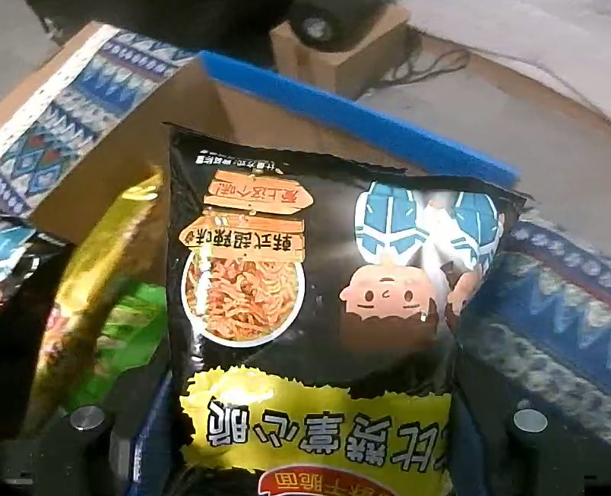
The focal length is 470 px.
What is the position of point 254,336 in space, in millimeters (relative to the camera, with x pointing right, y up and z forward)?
(-10, -17, 90)

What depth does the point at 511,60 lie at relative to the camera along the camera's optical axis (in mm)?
809

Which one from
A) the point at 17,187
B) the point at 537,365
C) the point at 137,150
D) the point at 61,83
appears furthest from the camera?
the point at 61,83

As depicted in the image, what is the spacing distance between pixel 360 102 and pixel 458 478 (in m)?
0.868

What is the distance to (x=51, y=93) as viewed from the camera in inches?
18.16

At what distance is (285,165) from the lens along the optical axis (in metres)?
0.103

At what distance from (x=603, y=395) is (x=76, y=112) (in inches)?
21.15

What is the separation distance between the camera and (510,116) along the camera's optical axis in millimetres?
815

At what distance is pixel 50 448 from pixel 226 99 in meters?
0.289

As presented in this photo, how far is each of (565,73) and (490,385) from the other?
0.870 m

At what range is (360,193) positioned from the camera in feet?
0.324

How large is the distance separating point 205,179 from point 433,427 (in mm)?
72

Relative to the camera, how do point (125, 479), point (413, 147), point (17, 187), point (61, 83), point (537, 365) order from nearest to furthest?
1. point (125, 479)
2. point (413, 147)
3. point (537, 365)
4. point (17, 187)
5. point (61, 83)

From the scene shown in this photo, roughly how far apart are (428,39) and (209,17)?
1.545 feet

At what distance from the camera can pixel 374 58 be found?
84.2 centimetres

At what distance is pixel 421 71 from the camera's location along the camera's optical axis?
0.893 meters

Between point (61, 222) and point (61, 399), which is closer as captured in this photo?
point (61, 399)

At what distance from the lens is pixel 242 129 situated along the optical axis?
1.123ft

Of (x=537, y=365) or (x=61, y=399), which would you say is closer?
(x=61, y=399)

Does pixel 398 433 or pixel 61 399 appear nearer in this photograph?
pixel 398 433

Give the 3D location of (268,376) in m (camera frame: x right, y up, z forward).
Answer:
(-0.007, -0.025, 0.087)

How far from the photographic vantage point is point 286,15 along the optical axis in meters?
0.816

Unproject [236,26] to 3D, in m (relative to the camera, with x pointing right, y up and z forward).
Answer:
(-0.124, 0.393, 0.767)
